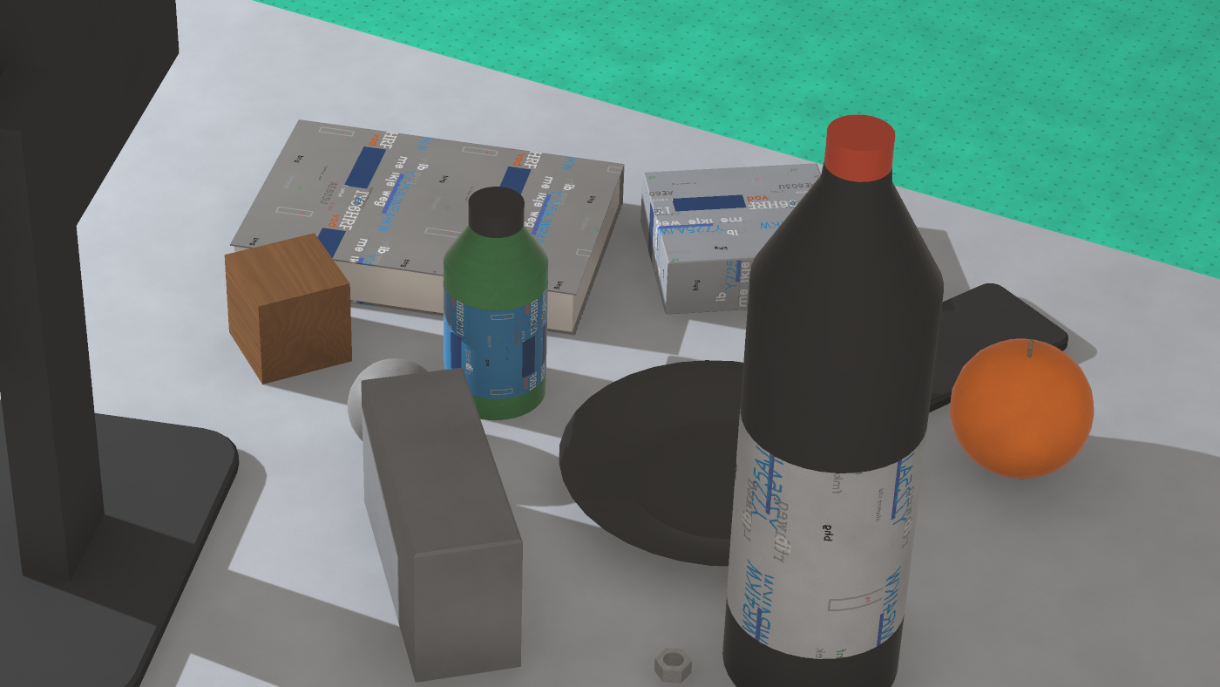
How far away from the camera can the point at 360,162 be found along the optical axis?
1739mm

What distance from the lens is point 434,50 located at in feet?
12.265

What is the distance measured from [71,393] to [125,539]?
0.103 m

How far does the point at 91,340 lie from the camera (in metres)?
1.636

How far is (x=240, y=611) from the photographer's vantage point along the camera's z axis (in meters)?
1.457

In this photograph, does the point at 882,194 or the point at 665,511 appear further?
the point at 665,511

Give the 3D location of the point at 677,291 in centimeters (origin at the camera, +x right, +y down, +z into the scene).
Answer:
(3.9, -3.0, 166.3)

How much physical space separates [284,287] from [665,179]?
0.258m

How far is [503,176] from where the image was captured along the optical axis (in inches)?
68.17

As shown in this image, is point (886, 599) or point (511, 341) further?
point (511, 341)

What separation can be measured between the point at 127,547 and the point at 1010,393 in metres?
0.468

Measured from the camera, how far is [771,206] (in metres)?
1.701

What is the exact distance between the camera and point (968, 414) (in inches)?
60.29

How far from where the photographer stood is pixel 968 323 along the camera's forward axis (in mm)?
1661

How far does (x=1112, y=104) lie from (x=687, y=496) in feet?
7.424

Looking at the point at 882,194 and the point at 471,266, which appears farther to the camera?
the point at 471,266

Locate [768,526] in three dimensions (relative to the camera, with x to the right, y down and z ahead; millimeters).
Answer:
(74, 86, 1348)

